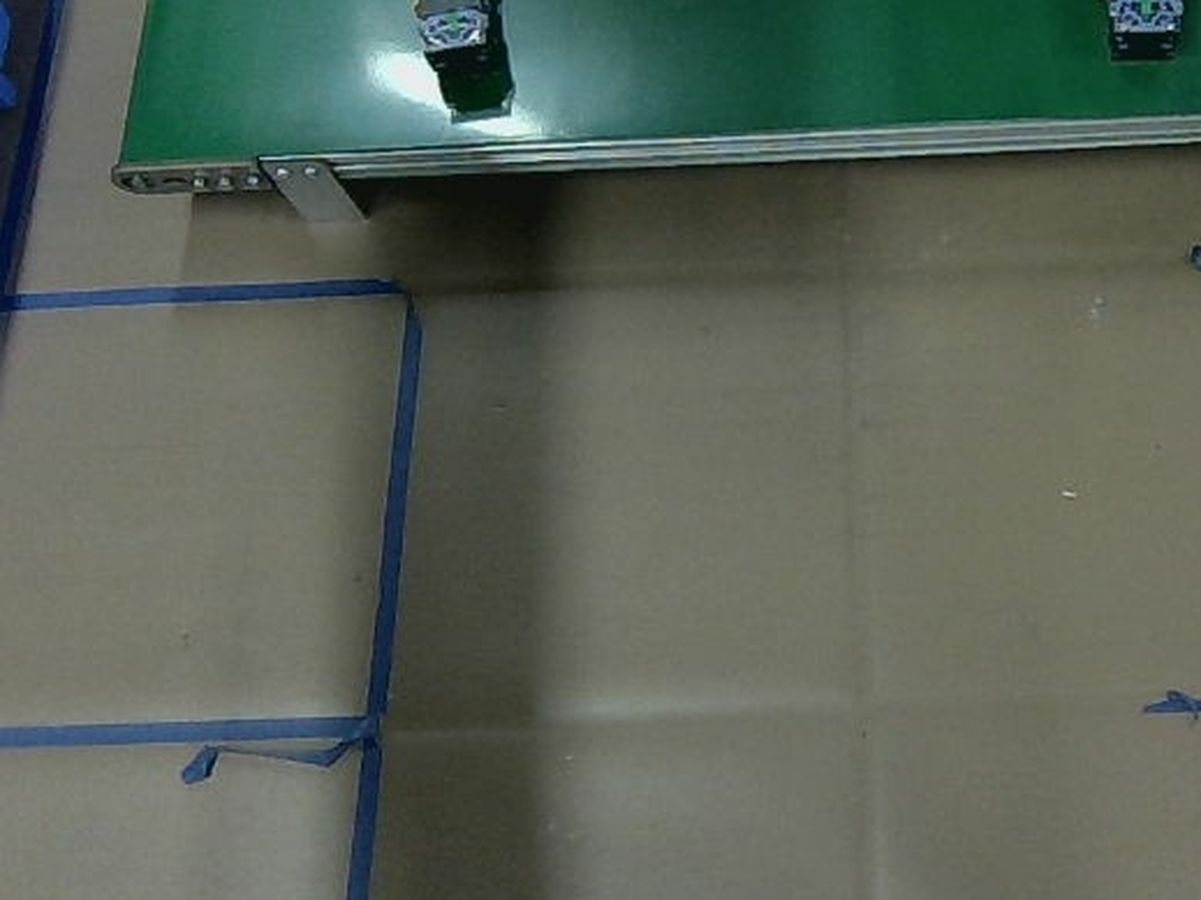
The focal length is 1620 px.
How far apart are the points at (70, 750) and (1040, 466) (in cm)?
50.5
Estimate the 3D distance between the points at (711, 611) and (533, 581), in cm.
9.4
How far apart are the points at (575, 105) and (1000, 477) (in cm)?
29.7
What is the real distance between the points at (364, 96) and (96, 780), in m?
0.370
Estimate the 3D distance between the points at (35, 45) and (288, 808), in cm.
49.6
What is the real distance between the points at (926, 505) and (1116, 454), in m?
0.101
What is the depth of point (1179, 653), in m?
0.791
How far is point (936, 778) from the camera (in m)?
0.772
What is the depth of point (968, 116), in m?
0.845
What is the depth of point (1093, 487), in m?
0.829
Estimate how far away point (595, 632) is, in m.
0.808
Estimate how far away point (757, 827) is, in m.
0.768
